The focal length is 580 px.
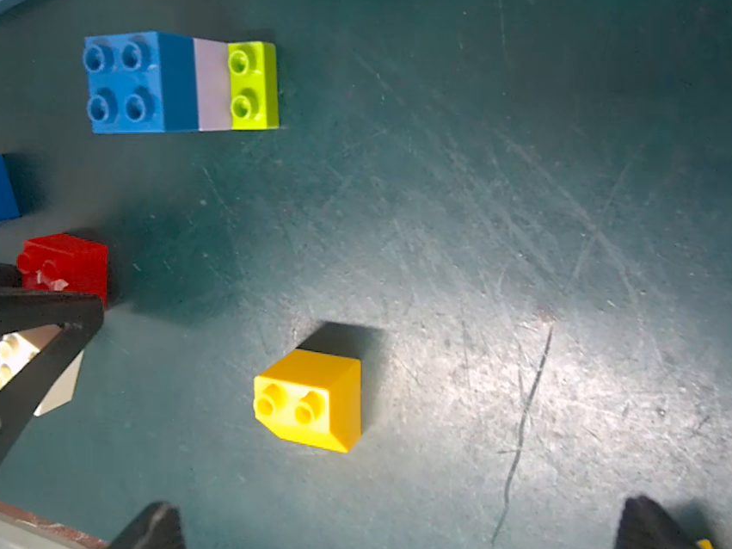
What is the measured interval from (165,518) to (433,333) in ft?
0.469

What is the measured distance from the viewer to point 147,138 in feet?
0.861

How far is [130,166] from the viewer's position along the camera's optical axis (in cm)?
26.9

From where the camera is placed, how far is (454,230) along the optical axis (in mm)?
215

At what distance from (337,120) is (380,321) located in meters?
0.076

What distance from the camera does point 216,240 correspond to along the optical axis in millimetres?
258

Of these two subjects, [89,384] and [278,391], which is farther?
[89,384]

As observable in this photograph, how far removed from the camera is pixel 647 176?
0.610 feet

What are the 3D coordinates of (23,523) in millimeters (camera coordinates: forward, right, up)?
(350, -193, -129)

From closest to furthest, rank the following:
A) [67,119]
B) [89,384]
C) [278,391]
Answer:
[278,391] < [67,119] < [89,384]

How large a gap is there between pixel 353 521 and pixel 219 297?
10.7 cm

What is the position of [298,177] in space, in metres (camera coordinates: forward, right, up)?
(0.236, -0.027, 0.038)

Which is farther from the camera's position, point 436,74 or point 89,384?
point 89,384

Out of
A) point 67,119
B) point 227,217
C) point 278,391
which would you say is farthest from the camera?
point 67,119

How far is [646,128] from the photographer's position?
0.600 ft

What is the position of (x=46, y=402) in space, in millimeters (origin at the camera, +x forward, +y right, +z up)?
(299, -157, -57)

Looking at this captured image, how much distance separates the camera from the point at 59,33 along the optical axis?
0.271 m

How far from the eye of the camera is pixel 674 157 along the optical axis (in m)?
0.182

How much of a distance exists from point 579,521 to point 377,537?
0.084 meters

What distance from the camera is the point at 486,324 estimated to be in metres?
0.218

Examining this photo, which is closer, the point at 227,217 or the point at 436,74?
the point at 436,74

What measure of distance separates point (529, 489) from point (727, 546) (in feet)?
0.215

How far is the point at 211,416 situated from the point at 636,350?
187 mm
